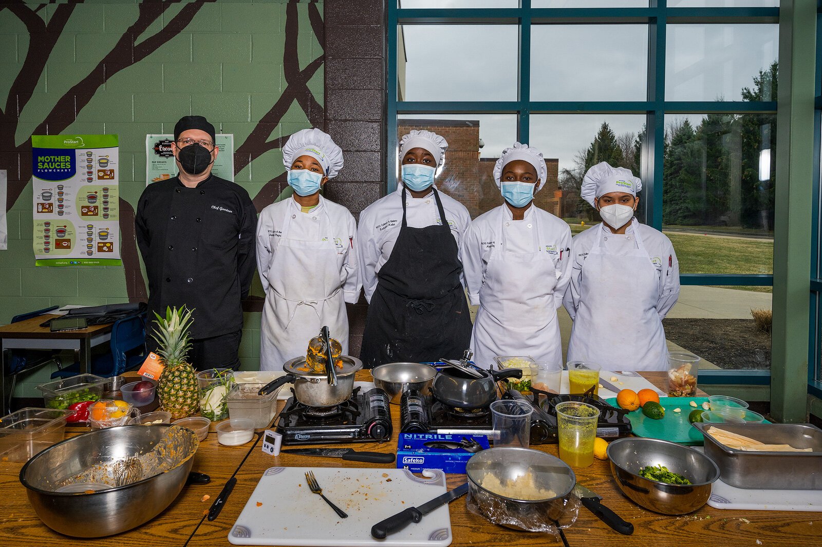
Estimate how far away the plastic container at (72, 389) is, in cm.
171.6
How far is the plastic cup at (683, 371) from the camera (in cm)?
192.8
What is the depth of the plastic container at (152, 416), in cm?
161.8
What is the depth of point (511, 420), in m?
1.397
